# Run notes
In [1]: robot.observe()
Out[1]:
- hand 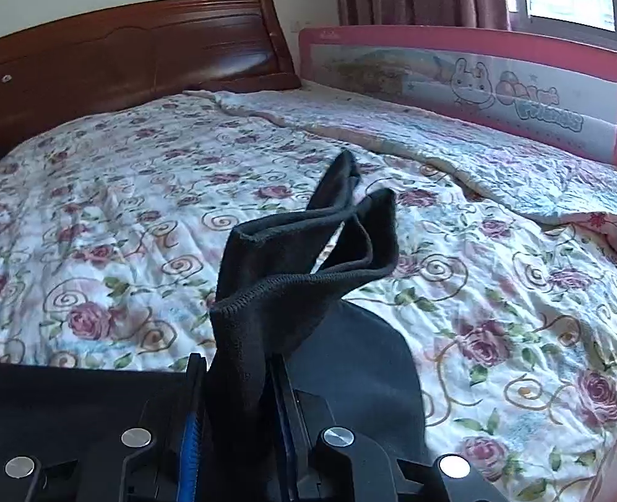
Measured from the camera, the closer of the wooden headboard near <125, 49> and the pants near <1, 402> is the pants.
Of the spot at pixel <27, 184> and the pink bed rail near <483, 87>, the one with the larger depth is the pink bed rail near <483, 87>.
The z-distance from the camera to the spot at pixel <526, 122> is 1.142 m.
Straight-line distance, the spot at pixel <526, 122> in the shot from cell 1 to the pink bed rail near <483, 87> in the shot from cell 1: 0.208 m.
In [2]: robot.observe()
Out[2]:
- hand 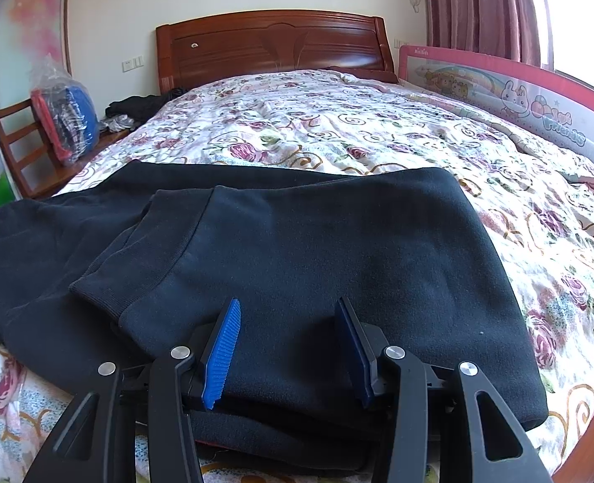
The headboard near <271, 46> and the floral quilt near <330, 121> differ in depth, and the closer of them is the floral quilt.
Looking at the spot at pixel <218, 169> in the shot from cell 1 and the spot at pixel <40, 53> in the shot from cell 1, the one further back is the spot at pixel <40, 53> in the shot from cell 1.
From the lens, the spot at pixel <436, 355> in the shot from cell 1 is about 0.330 m away.
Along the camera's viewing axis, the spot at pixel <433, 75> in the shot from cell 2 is 1.334 m out.
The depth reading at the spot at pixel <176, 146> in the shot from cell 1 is 1.006 m.
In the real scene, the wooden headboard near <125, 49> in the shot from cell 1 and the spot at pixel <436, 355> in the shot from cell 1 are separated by 1.926 m, point to point.
